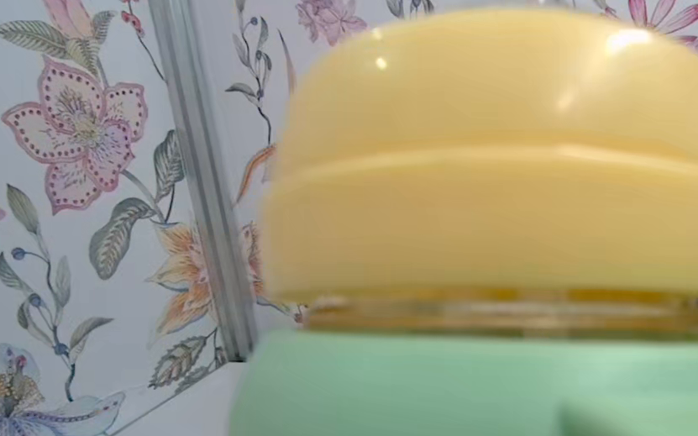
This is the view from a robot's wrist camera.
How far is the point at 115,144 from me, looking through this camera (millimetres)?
800 millimetres

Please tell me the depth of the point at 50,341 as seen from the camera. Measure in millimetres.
714 millimetres

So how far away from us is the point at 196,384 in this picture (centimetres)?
79.5 centimetres

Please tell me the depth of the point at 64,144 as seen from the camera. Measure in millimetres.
751 millimetres

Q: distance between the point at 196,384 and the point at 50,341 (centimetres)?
16.1 centimetres

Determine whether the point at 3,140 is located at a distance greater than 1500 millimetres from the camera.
no

